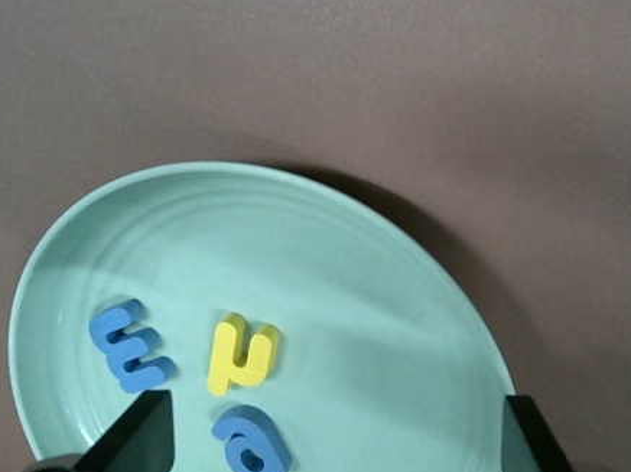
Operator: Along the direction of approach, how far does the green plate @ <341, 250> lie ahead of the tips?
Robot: 3.9 cm forward.
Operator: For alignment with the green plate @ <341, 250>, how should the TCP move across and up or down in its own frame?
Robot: 0.1 cm left, 4.5 cm up.
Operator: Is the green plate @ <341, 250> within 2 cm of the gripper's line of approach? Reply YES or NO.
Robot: NO.
